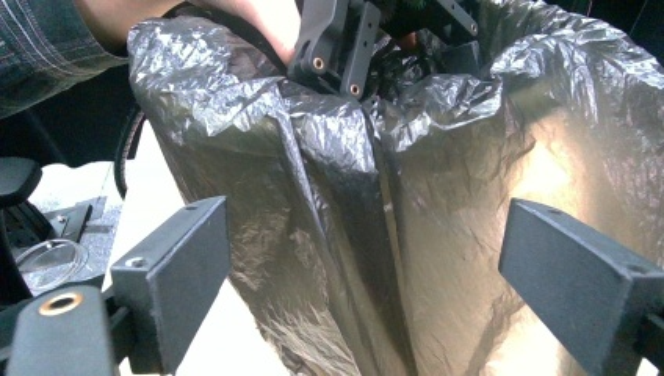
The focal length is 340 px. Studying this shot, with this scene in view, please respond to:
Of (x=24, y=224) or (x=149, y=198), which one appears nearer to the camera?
(x=149, y=198)

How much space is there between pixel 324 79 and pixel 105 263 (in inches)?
52.15

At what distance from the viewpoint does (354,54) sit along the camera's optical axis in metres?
0.163

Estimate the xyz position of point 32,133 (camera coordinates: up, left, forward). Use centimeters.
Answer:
(19.1, 106.2, 119.8)

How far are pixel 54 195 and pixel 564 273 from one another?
1.863m

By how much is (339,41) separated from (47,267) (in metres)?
1.430

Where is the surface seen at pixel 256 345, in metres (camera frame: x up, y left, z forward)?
(-0.118, 0.057, 0.254)

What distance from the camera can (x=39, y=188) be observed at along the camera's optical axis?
1494 millimetres

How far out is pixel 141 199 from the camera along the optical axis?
15.39 inches

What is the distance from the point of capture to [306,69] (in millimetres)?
156

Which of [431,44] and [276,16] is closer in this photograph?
[276,16]

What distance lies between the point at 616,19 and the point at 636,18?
2.18 inches

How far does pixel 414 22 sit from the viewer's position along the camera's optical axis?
0.206 meters

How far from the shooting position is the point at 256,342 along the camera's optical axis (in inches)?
10.05

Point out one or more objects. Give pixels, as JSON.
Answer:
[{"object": "bag wall", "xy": [337, 204]}]

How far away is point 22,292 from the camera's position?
1.600 feet

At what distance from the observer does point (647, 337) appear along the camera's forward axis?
5.9 cm

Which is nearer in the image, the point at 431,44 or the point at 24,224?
the point at 431,44
